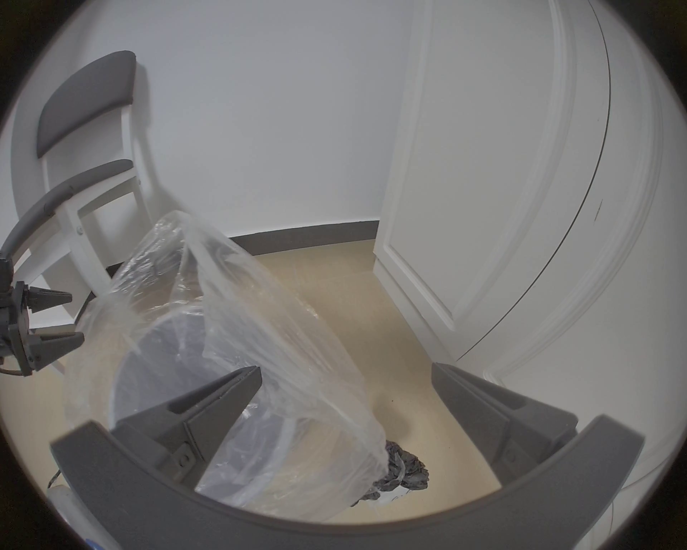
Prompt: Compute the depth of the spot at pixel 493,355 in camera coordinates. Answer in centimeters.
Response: 23.5 centimeters

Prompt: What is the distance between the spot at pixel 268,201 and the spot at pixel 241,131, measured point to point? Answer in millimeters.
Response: 233 millimeters

